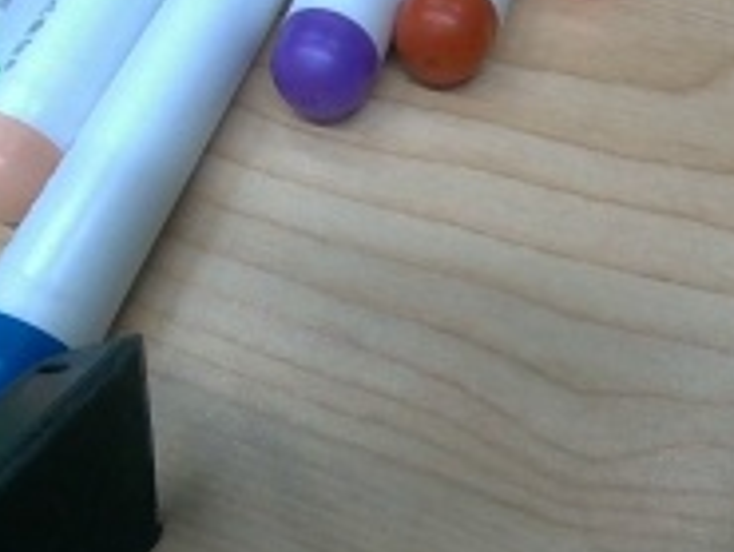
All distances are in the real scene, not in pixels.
The segment joining the spot at (x=640, y=546) and the spot at (x=466, y=518) has a length of 0.020 m.
The spot at (x=307, y=85) is at a depth of 0.123 m.
Seen from the camera, the spot at (x=394, y=442) lies at a depth of 0.104 m.
For the spot at (x=525, y=307) versus the spot at (x=61, y=510), the deeper object is the spot at (x=525, y=307).
The distance from the camera to the spot at (x=640, y=546) is 0.095 m.
Between the spot at (x=29, y=466) and the spot at (x=466, y=518), the one closer to the camera is the spot at (x=29, y=466).
